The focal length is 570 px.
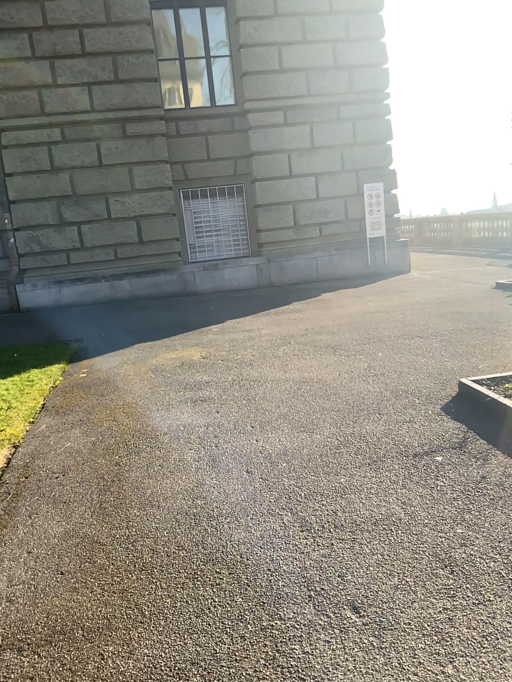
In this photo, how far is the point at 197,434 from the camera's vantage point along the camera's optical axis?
379 cm

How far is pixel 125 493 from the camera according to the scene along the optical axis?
308 cm

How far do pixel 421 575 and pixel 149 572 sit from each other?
1.11 meters

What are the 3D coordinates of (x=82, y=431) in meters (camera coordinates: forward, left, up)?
(4.04, 1.23, -0.70)

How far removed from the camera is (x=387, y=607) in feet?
6.78

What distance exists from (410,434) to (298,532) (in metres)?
1.24

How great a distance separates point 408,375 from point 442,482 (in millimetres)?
1772

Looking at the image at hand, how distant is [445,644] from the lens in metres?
1.87

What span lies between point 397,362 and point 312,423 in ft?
4.86

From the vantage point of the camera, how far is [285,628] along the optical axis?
79.4 inches

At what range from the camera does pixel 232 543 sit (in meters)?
2.54

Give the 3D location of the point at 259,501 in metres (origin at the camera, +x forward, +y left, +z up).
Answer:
(2.88, -0.02, -0.85)

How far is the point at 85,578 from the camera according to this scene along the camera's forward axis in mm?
2395

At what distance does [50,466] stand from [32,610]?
53.9 inches

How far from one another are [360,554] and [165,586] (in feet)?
2.68

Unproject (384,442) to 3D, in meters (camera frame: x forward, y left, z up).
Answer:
(3.42, -0.78, -0.66)

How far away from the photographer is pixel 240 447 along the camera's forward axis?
3.53 metres

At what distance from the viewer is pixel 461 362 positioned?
4816 mm
